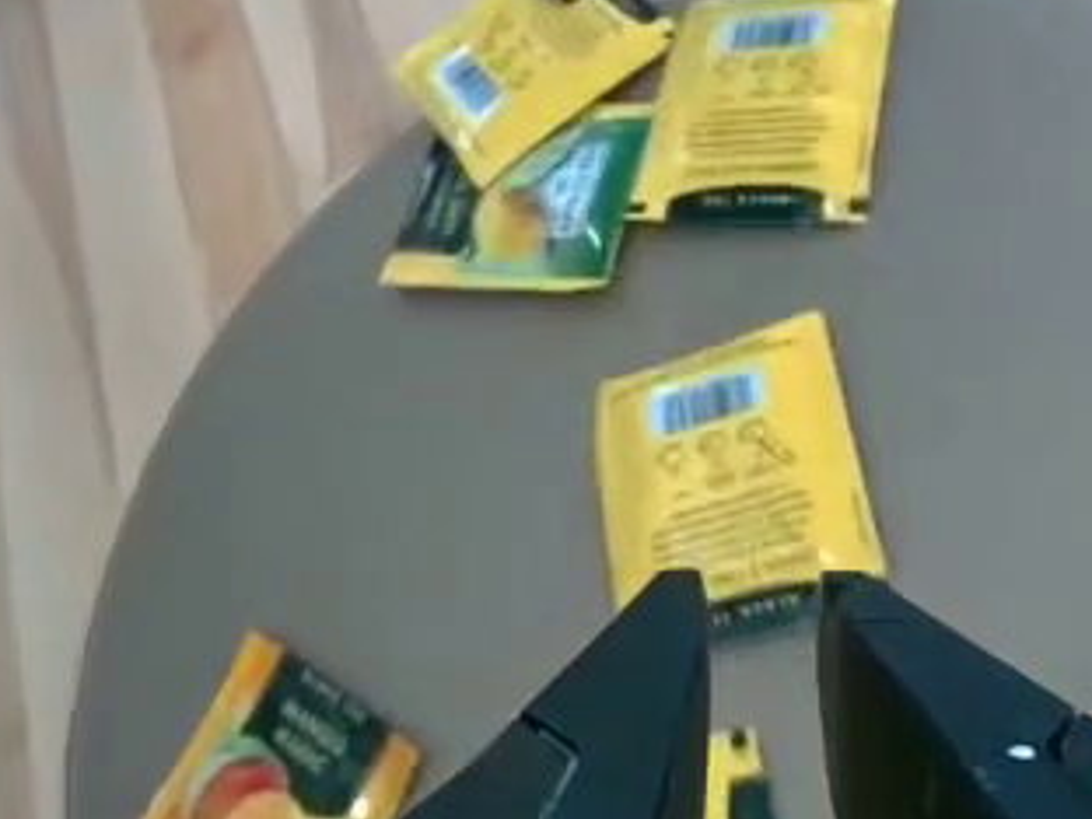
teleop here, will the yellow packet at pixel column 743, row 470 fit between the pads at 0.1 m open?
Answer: yes
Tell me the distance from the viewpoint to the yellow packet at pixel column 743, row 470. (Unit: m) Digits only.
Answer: 0.273
